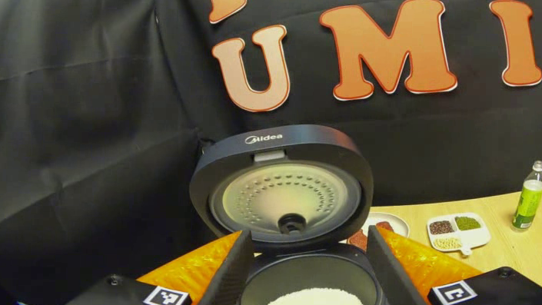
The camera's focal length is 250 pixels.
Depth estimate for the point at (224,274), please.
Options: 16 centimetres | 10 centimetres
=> 10 centimetres
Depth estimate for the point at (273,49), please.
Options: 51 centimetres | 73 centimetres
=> 73 centimetres
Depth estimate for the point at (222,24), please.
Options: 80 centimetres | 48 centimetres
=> 80 centimetres
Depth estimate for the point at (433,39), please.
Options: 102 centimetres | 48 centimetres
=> 48 centimetres
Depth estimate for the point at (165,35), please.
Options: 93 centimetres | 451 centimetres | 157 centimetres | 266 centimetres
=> 93 centimetres
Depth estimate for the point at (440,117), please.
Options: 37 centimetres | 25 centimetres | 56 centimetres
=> 56 centimetres
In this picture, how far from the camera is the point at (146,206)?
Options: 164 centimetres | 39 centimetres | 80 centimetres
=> 80 centimetres
